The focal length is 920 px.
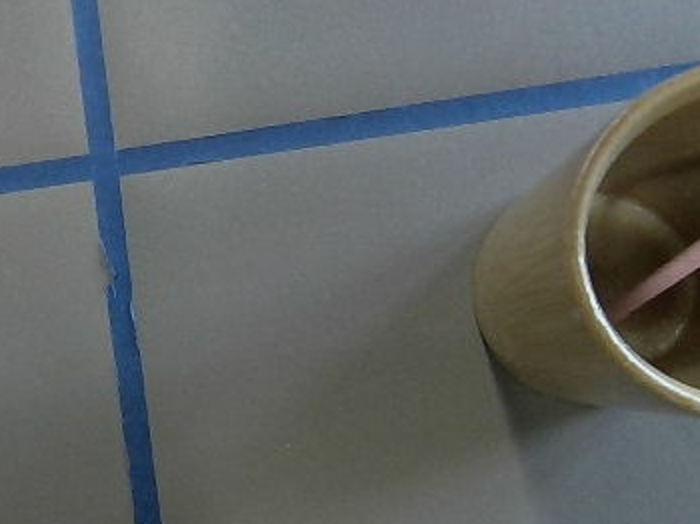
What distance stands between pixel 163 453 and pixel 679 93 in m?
0.213

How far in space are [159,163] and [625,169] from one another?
16.5cm

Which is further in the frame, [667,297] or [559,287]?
[667,297]

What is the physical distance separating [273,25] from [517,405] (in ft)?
0.552

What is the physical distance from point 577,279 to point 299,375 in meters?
0.147

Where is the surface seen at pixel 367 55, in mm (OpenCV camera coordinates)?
(6, -77, 353)

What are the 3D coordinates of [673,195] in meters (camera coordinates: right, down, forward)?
(0.107, -0.022, 0.323)

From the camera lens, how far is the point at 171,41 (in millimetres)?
351

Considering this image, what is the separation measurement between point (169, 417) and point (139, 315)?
40 mm

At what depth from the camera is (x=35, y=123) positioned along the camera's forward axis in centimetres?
34.6

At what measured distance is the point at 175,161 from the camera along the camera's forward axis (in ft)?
1.139

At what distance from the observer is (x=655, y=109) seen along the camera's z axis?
0.226 meters

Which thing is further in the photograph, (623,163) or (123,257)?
(123,257)

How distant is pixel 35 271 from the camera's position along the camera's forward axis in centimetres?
34.1

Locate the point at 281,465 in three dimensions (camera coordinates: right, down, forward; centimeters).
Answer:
(-2.5, 7.5, 33.7)

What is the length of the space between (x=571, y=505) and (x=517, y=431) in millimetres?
33

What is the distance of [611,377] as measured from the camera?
0.745 ft

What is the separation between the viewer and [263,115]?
1.147 feet

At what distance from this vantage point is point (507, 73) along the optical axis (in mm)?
354

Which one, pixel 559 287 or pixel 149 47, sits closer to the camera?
pixel 559 287

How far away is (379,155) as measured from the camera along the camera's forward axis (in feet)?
1.147

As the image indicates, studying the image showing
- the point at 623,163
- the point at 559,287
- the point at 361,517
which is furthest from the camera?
the point at 361,517

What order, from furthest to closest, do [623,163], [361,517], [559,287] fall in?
[361,517] → [623,163] → [559,287]
